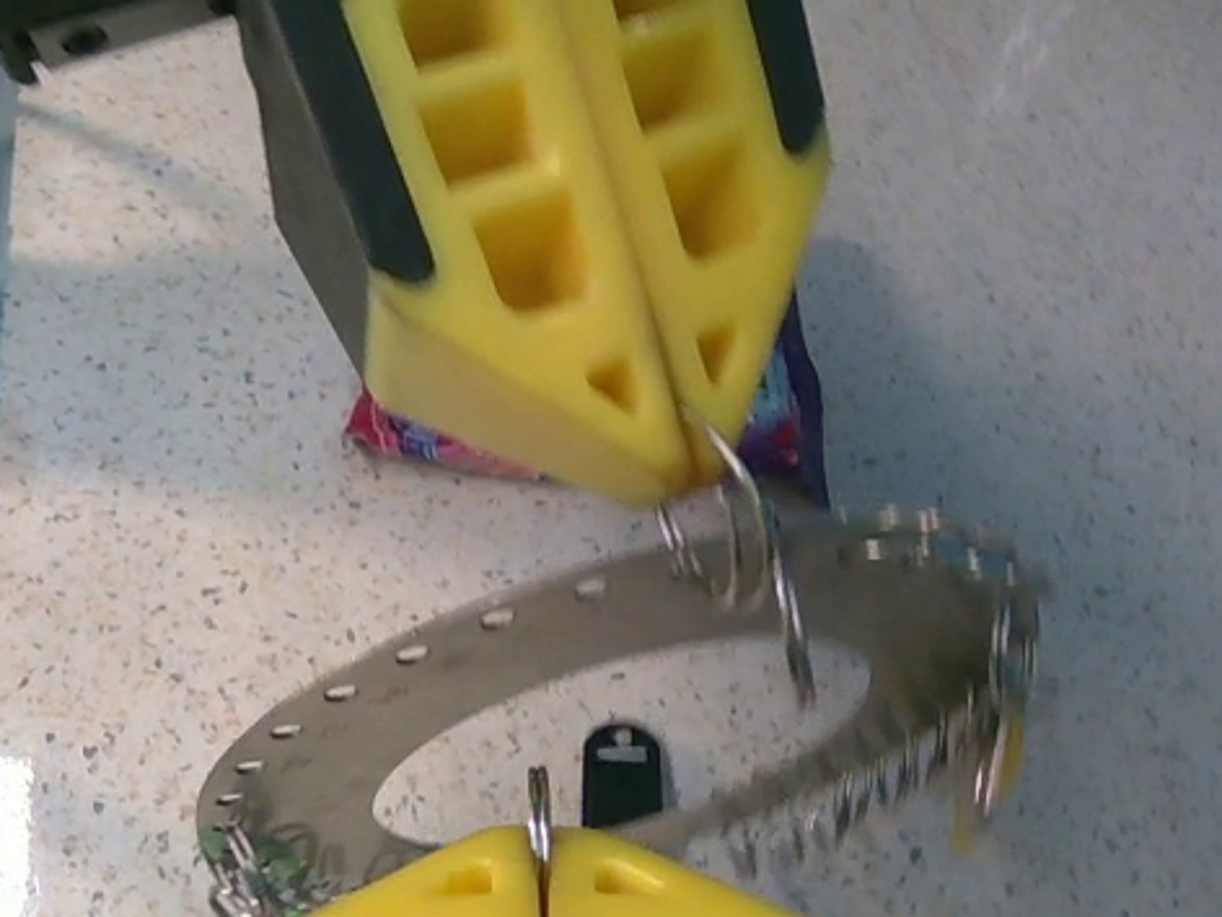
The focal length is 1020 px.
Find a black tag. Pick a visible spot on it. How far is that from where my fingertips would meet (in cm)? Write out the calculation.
Where the fingertips would meet: pixel (547, 884), depth ≈ 9.3 cm
Black tag: pixel (625, 773), depth ≈ 28.5 cm
Forward = object depth − fingertip depth = 28.5 − 9.3 = 19.2 cm
Right of the fingertips ≈ 2.5 cm
Down from the fingertips ≈ 4.0 cm
Distance = √(forward² + right² + down²) = √(19.2² + 2.5² + 4.0²) = 19.8 cm
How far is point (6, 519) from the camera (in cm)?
32.6
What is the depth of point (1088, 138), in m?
0.47
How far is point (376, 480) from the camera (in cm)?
34.2
